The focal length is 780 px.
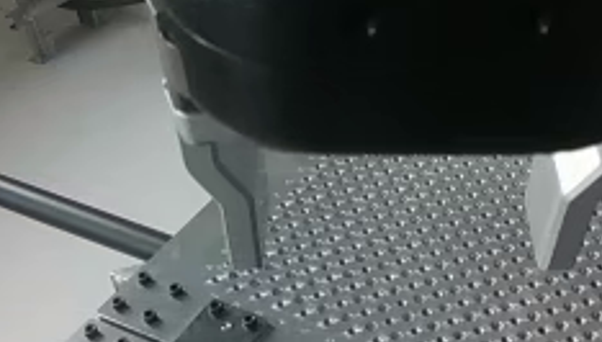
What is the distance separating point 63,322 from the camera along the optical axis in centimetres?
162.1

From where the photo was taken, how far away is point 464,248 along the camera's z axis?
24.01 inches

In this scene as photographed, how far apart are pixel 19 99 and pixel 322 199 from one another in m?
1.837

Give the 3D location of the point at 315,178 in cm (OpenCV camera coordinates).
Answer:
(1.3, 0.7, 69.6)

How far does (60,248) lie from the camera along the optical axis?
1.810 metres

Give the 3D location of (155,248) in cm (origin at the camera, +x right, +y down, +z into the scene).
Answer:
(-12.7, 6.8, 68.8)

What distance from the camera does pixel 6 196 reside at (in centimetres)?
76.6

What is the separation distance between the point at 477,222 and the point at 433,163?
0.288ft

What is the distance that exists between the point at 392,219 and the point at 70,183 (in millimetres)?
1462

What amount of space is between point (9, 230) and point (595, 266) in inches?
62.40

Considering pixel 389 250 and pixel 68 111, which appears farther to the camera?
pixel 68 111

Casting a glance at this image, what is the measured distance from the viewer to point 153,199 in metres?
1.887

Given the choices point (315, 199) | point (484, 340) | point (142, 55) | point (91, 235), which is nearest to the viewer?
point (484, 340)

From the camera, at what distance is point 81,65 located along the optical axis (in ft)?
7.978

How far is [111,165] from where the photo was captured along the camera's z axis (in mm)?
2005

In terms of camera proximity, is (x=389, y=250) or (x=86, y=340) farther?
(x=389, y=250)

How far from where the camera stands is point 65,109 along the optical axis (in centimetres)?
224.0

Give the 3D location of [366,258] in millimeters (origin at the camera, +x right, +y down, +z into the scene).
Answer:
(52, 69, 609)

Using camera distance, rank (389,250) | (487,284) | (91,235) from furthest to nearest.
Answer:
1. (91,235)
2. (389,250)
3. (487,284)

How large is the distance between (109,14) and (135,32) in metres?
0.171

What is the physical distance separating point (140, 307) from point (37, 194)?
228 millimetres

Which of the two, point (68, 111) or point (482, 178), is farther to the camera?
point (68, 111)

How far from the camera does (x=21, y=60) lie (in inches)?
97.98
